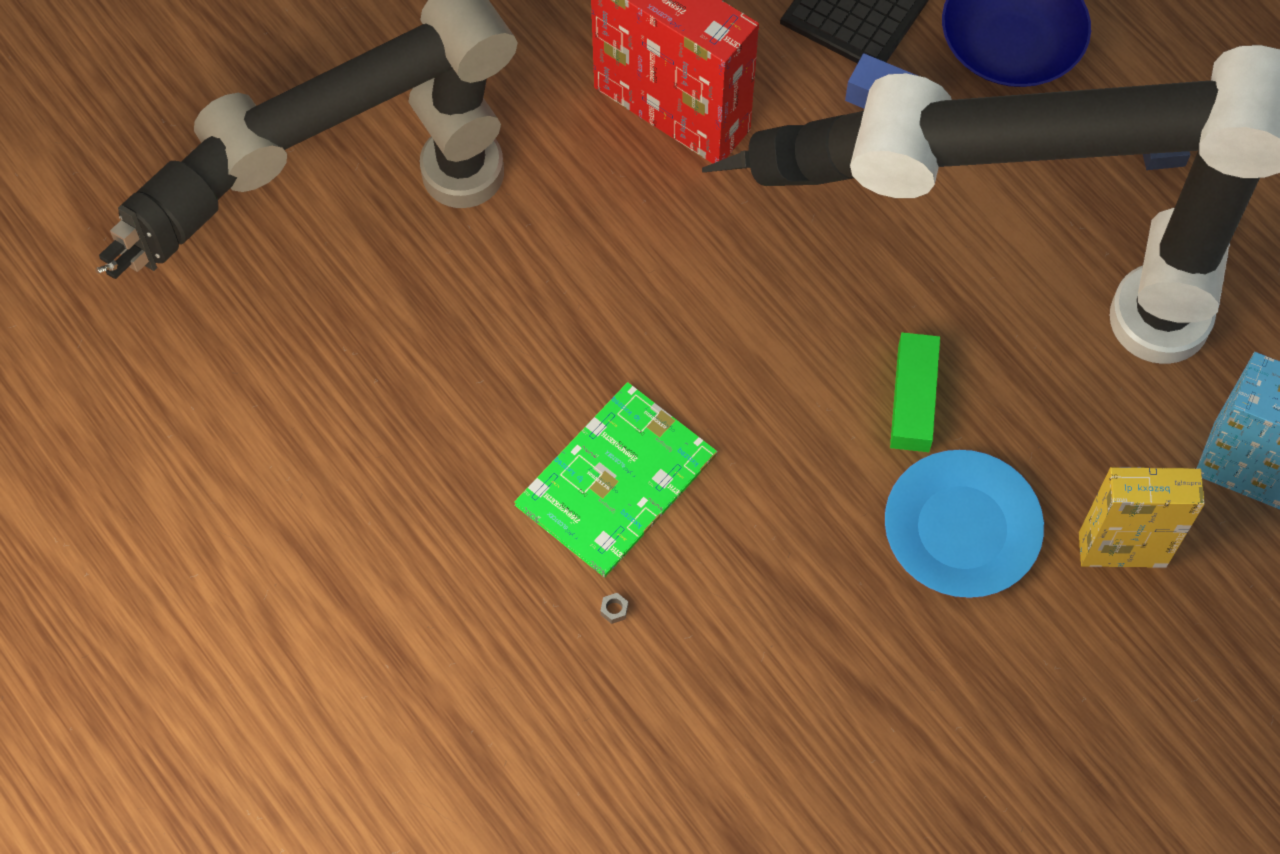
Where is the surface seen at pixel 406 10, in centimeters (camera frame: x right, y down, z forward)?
(-27.0, -48.2, 257.7)

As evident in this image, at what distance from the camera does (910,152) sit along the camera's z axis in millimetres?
2103

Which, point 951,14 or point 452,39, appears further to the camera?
point 951,14

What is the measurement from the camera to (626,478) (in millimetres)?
2324

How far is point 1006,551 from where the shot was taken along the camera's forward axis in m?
2.293

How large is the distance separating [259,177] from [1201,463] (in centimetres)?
102.5

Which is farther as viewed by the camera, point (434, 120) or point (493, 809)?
point (434, 120)

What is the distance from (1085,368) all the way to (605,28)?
0.633 meters

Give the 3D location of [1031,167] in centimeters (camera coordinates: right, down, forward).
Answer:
(43.8, -29.0, 248.9)

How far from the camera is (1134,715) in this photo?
2.228 meters

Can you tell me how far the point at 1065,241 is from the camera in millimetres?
2450

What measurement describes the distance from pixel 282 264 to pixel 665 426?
1.522 ft

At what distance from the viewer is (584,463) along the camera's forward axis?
7.648 ft

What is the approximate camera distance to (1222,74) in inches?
79.64

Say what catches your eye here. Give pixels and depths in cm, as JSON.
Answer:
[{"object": "plate", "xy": [964, 523], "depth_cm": 230.9}]

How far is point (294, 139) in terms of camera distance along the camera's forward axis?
230.2 centimetres

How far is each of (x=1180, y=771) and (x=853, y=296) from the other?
2.003 ft
